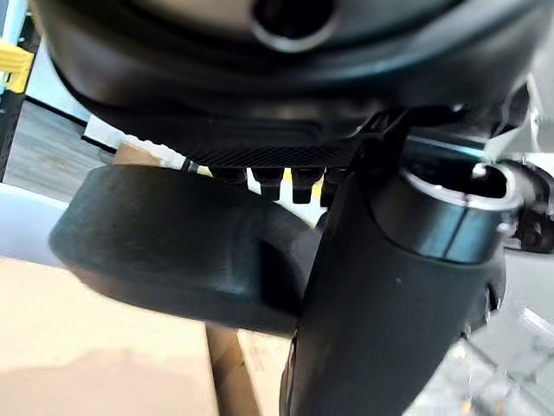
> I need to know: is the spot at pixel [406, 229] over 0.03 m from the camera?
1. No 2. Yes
2. Yes
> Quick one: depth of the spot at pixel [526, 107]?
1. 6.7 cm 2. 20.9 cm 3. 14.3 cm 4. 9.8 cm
1. 6.7 cm
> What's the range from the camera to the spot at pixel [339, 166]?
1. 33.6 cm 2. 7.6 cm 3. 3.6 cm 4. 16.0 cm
2. 7.6 cm
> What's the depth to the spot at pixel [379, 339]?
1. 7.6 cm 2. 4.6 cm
1. 7.6 cm
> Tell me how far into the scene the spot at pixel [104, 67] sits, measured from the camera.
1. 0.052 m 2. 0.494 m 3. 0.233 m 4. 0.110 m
1. 0.052 m
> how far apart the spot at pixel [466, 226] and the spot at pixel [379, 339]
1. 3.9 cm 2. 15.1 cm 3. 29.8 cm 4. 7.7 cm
1. 3.9 cm
